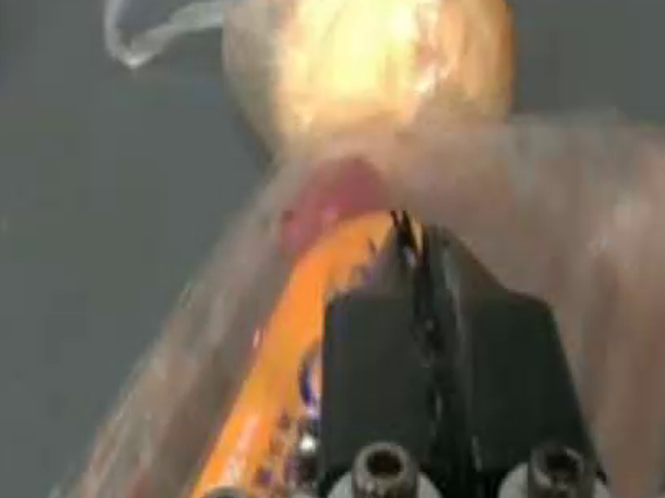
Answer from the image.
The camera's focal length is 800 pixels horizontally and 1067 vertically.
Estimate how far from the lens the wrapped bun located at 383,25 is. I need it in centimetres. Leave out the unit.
22.2
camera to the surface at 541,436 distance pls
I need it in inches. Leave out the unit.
3.9
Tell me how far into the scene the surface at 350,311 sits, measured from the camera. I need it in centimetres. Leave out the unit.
11.8
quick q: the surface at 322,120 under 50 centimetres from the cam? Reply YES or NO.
YES
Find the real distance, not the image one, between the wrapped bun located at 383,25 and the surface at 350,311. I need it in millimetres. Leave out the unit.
117
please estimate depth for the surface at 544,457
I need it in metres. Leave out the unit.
0.092
